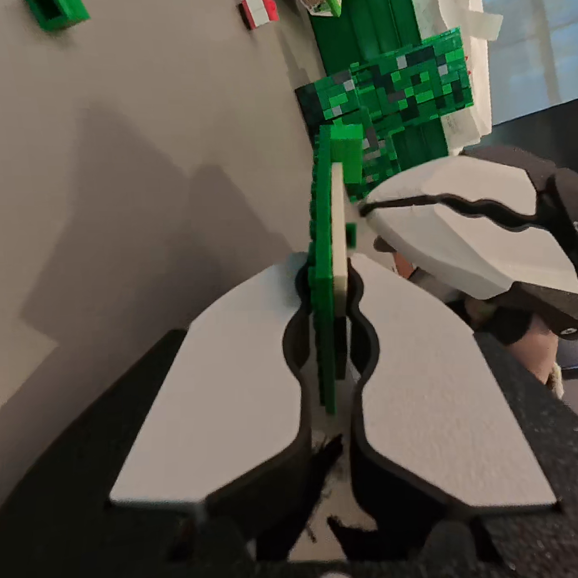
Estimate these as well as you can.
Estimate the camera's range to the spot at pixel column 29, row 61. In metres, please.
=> Roughly 0.111 m
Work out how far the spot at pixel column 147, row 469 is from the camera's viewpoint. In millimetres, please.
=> Roughly 70 mm
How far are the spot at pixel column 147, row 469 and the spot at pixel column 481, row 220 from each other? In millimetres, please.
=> Roughly 136 mm
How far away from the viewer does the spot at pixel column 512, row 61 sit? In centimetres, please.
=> Roughly 371.3 cm
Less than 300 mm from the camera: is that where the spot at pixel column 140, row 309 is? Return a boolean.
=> True
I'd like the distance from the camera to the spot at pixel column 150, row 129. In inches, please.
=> Roughly 6.0 in
